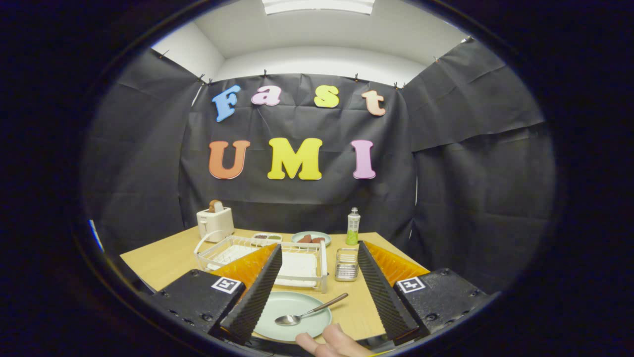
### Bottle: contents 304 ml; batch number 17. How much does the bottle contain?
304 ml

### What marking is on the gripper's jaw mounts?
black-and-white square tags

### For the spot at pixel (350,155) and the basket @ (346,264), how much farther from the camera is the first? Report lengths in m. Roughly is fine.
approximately 0.62 meters

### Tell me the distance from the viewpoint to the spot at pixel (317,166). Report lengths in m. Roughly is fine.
approximately 1.02 meters

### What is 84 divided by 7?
84 divided by 7 is 12.

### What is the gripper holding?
nothing

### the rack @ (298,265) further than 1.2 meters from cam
no

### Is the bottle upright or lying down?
The bottle is standing upright.

